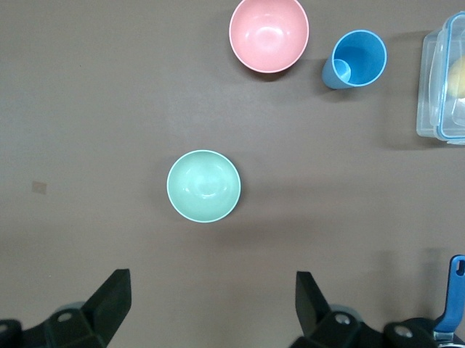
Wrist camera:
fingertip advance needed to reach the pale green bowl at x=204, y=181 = 0.39 m
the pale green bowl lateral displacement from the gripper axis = 0.04 m left
